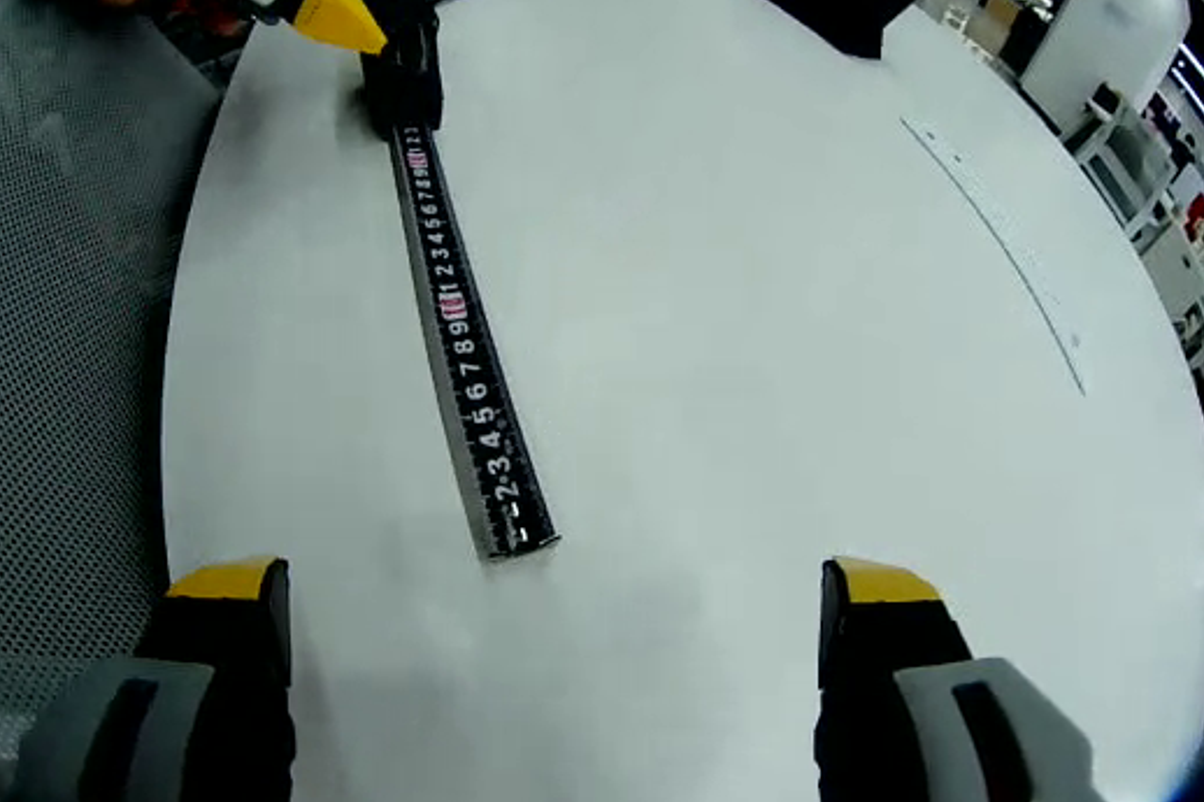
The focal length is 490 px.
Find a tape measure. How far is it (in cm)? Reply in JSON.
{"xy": [507, 514], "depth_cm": 16.3}
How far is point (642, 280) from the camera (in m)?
0.228
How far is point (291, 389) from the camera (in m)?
0.193
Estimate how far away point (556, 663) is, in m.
0.147
